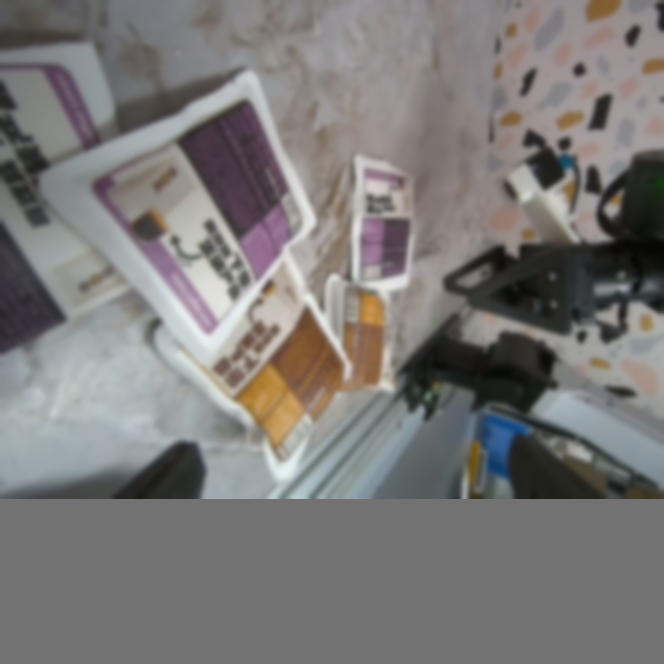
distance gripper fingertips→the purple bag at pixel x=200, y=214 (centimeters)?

roughly 12.4 cm

